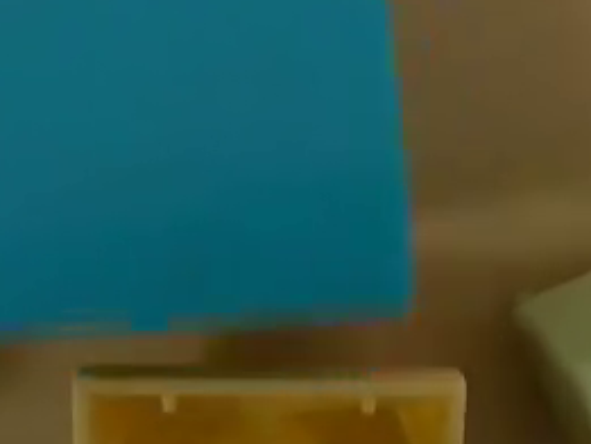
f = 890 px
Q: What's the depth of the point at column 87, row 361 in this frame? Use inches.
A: I'd estimate 3.9 in.
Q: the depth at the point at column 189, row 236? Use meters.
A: Roughly 0.066 m.
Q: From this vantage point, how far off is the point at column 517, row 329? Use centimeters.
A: It's 9.9 cm away.
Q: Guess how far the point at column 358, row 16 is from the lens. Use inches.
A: It's 2.7 in away.
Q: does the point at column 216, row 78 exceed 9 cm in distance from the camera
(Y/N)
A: N
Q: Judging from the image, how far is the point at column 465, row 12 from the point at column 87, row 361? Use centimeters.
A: Approximately 5.6 cm.
